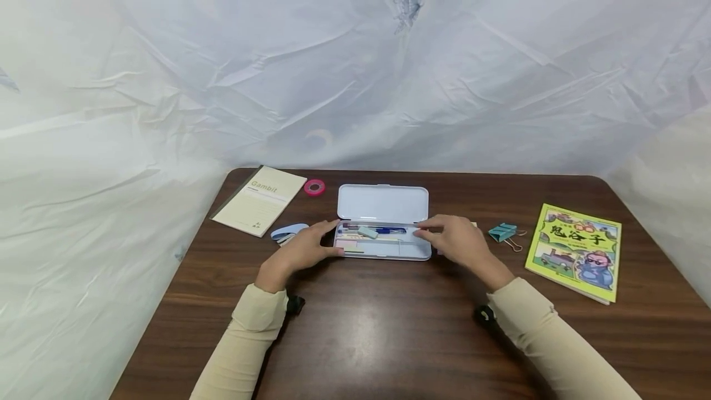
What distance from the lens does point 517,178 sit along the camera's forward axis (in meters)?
0.704

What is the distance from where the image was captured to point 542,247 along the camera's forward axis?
0.535 m

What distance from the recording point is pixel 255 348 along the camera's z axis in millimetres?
371

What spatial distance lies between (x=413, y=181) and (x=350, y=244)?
0.278m

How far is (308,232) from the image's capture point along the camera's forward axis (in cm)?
47.6

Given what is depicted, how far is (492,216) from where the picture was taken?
0.578m

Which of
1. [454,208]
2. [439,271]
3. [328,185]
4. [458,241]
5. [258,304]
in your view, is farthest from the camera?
[328,185]

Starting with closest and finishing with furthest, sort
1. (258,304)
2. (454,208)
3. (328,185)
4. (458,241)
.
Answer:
(258,304) < (458,241) < (454,208) < (328,185)

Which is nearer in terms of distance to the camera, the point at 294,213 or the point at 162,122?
the point at 162,122

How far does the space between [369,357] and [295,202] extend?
38.9 centimetres

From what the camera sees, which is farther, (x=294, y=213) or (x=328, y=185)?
(x=328, y=185)

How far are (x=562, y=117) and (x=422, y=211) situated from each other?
355mm

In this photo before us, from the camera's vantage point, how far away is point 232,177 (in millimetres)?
689

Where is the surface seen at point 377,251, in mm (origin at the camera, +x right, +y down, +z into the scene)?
(47, 121, 528)

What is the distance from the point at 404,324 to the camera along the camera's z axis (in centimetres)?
45.1

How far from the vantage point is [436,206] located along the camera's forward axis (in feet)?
1.981

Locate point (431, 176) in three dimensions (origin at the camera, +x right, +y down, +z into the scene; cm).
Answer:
(21.3, -6.7, 71.2)

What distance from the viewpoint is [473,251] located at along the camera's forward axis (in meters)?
0.415

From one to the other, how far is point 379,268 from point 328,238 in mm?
129

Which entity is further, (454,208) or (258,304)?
(454,208)

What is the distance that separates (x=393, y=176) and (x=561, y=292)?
45.5cm

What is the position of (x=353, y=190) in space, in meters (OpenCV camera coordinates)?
(-0.002, -0.019, 0.579)

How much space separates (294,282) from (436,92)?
0.487 m
